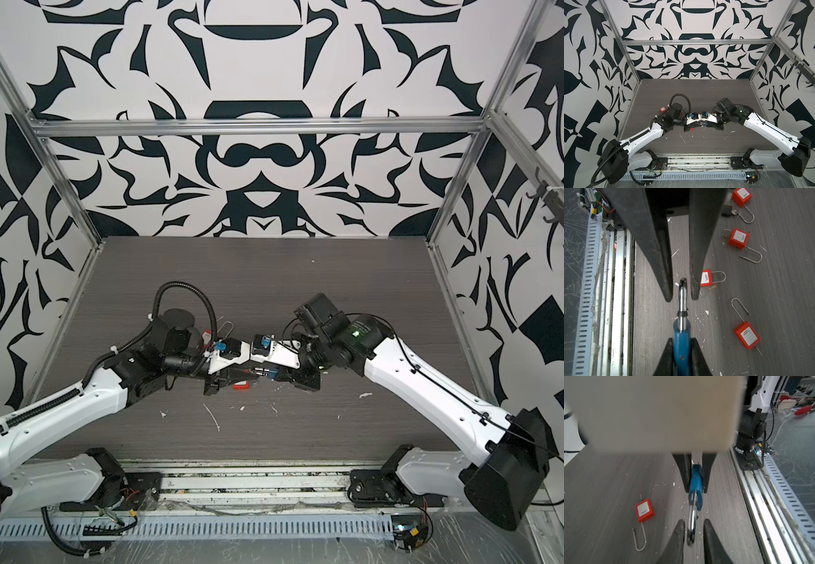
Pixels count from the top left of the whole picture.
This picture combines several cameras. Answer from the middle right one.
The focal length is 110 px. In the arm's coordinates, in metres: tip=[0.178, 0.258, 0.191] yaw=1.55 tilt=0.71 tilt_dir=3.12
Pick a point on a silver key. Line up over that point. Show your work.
Silver key: pixel (703, 292)
Going straight down, the gripper lands at: (680, 321)
Offset right in the image ≈ 0.062 m
Offset up in the image ≈ 0.071 m
Image right, in the arm's axes = (cos(yaw), sin(yaw)) = (cos(1.55), sin(1.55)) = (0.021, 1.000)
Image up, in the arm's axes = (-sin(yaw), cos(yaw)) = (-1.000, 0.021)
Move = offset right × image right + offset up × image up = 0.062 × (0.021, 1.000) + 0.071 × (-1.000, 0.021) = (-0.070, 0.063) m
New position = tip + move = (0.178, 0.258) + (-0.070, 0.063) = (0.108, 0.321) m
Distance to move = √((-0.070)² + 0.063²) = 0.094 m
Lined up before the move (within 0.02 m)? 0.094 ≥ 0.02, so no
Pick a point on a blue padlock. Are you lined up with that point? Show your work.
Blue padlock: pixel (681, 344)
Going straight down, the gripper lands at: (680, 321)
Offset right in the image ≈ 0.000 m
Offset up in the image ≈ 0.006 m (measured in the arm's xy plane; from this camera angle, the point appears below the landing spot)
Image right, in the arm's axes = (cos(yaw), sin(yaw)) = (cos(1.55), sin(1.55)) = (0.021, 1.000)
Image up, in the arm's axes = (-sin(yaw), cos(yaw)) = (-1.000, 0.021)
Move = offset right × image right + offset up × image up = 0.000 × (0.021, 1.000) + 0.006 × (-1.000, 0.021) = (-0.006, 0.000) m
New position = tip + move = (0.178, 0.258) + (-0.006, 0.000) = (0.172, 0.258) m
Distance to move = √((-0.006)² + 0.000²) = 0.006 m
Lined up (within 0.02 m)? 0.006 < 0.02, so yes
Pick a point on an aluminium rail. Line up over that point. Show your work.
Aluminium rail: pixel (616, 302)
Going straight down, the gripper lands at: (680, 321)
Offset right in the image ≈ -0.171 m
Offset up in the image ≈ 0.047 m
Image right, in the arm's axes = (cos(yaw), sin(yaw)) = (cos(1.55), sin(1.55)) = (0.021, 1.000)
Image up, in the arm's axes = (-sin(yaw), cos(yaw)) = (-1.000, 0.021)
Move = offset right × image right + offset up × image up = -0.171 × (0.021, 1.000) + 0.047 × (-1.000, 0.021) = (-0.051, -0.170) m
New position = tip + move = (0.178, 0.258) + (-0.051, -0.170) = (0.127, 0.088) m
Distance to move = √((-0.051)² + (-0.170)²) = 0.177 m
Lined up before the move (within 0.02 m)? 0.177 ≥ 0.02, so no
